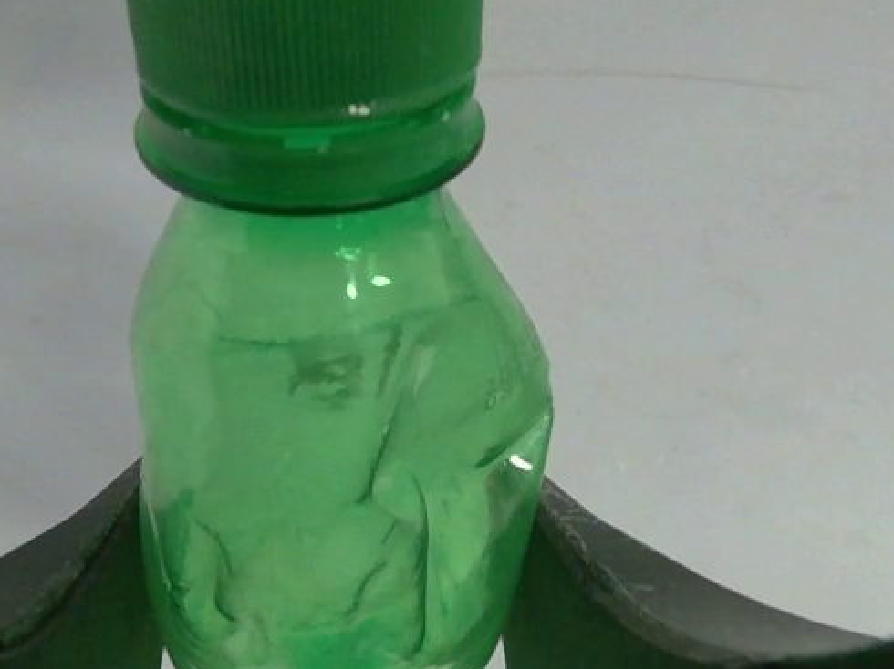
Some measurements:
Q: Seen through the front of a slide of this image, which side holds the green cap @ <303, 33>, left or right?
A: Left
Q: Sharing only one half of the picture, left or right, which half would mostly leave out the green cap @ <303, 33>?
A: Right
